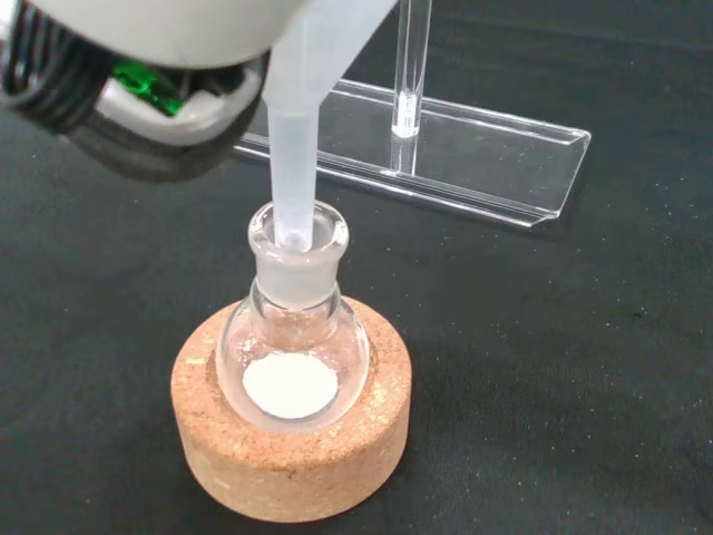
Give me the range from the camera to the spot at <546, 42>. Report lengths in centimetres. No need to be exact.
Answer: Somewhere near 53 centimetres.
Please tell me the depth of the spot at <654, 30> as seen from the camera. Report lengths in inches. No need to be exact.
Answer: About 22 inches.
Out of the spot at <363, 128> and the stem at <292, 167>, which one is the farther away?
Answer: The spot at <363, 128> is further.
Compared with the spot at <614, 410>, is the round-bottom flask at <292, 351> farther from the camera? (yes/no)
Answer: No
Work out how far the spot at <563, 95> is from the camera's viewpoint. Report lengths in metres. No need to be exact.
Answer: 0.46 metres from the camera.
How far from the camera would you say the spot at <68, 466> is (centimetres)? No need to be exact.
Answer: Approximately 23 centimetres.
